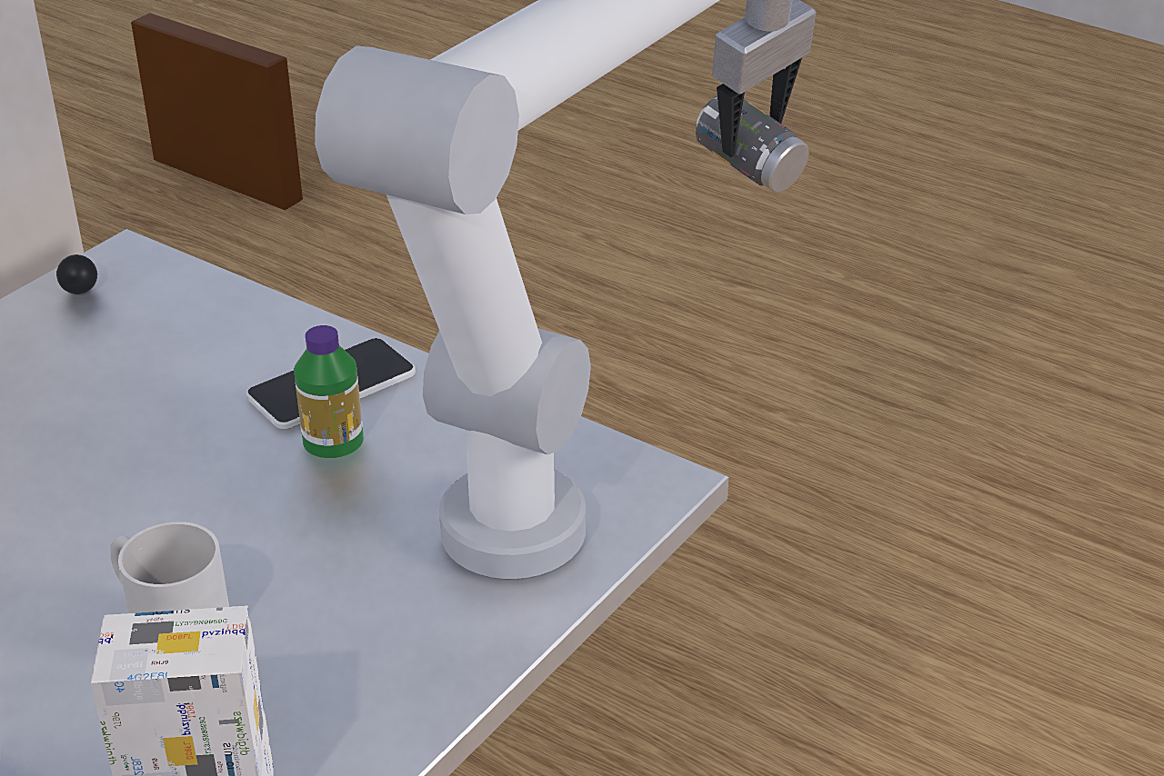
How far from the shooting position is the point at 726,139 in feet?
6.046

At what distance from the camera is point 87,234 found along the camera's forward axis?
3.784 m

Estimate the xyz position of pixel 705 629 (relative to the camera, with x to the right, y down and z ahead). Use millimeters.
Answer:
(194, 381, 2767)

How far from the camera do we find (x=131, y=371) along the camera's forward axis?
1.781 meters

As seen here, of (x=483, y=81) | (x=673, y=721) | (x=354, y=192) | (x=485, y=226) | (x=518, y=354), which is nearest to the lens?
(x=483, y=81)

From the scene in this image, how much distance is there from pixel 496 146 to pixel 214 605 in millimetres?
461

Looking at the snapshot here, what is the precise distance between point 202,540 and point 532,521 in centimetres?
28.0

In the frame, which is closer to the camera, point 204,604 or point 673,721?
point 204,604

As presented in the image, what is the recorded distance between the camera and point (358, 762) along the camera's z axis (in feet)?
4.423

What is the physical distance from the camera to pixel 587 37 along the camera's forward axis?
1334 mm

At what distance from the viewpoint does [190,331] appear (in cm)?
184.1

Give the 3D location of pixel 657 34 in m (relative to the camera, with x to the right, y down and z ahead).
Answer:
(0.061, -0.289, 1.433)

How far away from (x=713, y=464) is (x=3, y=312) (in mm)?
1517

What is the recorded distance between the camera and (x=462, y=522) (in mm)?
1527

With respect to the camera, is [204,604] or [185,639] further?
[204,604]

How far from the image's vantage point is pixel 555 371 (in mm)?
1420

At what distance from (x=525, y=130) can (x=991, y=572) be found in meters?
1.780
